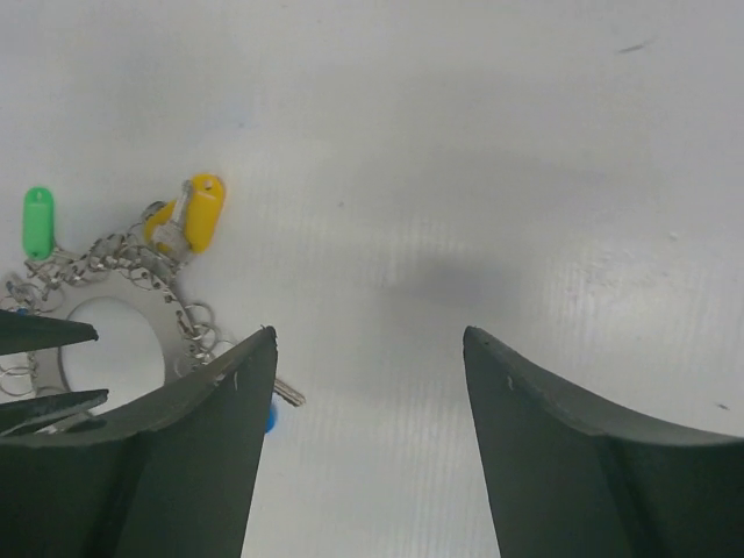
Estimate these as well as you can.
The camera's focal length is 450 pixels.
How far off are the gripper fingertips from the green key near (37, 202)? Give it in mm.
278 mm

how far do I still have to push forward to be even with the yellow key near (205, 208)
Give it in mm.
123 mm

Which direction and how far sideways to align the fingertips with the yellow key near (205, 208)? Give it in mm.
left by 98 mm

